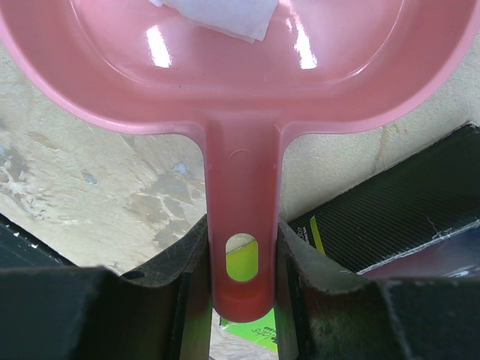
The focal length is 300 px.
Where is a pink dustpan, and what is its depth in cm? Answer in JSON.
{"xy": [339, 65], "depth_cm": 12.0}
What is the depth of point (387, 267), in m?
0.146
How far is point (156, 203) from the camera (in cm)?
18.6
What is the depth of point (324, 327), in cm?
5.8
